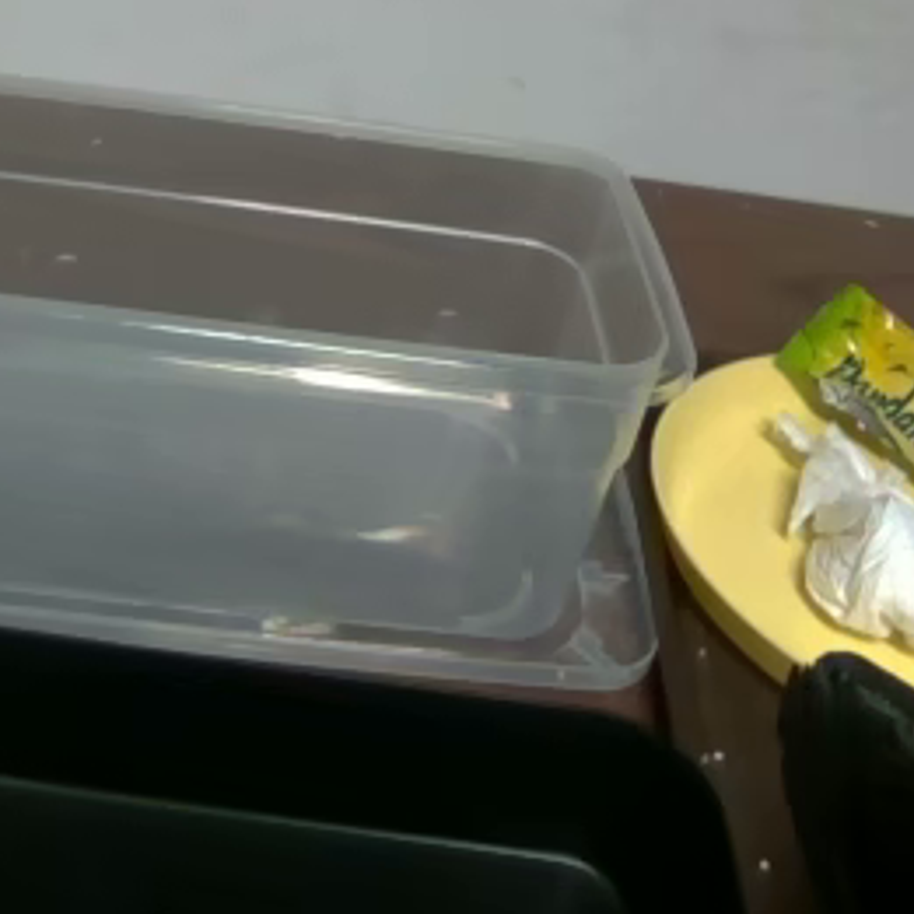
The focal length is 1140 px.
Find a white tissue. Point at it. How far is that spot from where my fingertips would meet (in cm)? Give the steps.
Where the fingertips would meet: pixel (354, 719), depth ≈ 9.5 cm
White tissue: pixel (891, 576), depth ≈ 32.1 cm
Ahead = object depth - fingertip depth = 32.1 - 9.5 = 22.6 cm
Right of the fingertips ≈ 15.0 cm
Down from the fingertips ≈ 4.0 cm
Total distance = √(ahead² + right² + down²) = √(22.6² + 15.0² + 4.0²) = 27.4 cm
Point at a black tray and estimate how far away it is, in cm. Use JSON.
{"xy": [222, 803], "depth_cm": 26.3}
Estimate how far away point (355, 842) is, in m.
0.260
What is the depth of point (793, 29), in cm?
55.9
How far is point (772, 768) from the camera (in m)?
0.290
